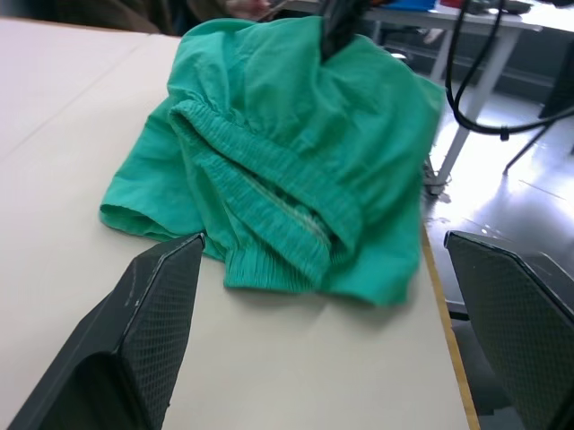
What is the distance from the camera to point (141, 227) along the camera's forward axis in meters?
0.244

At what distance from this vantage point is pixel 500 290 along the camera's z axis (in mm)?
76

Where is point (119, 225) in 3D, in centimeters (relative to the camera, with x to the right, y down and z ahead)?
(-11.5, 0.8, 24.4)

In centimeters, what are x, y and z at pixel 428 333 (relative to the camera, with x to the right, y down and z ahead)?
(8.7, 7.3, 21.6)

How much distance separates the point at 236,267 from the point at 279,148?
0.261 feet

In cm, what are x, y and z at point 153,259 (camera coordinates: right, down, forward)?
(-2.7, 0.9, 7.3)

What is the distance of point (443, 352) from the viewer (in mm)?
209

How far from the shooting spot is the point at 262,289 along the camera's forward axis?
220 mm

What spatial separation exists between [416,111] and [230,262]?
0.156 meters

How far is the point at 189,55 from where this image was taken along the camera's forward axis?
0.253 metres

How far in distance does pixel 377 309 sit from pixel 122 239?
173 millimetres

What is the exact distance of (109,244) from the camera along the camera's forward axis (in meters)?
0.234

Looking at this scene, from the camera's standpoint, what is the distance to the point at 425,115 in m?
0.233

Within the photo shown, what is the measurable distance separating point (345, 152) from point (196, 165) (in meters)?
0.096

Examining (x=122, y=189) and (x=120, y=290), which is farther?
(x=122, y=189)

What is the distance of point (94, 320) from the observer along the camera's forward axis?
6.1 cm

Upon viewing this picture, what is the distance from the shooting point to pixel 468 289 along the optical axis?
89mm

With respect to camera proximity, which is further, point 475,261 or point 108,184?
point 108,184

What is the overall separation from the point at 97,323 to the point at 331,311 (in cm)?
17.1

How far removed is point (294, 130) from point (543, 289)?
180mm

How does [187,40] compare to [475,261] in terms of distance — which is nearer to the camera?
[475,261]
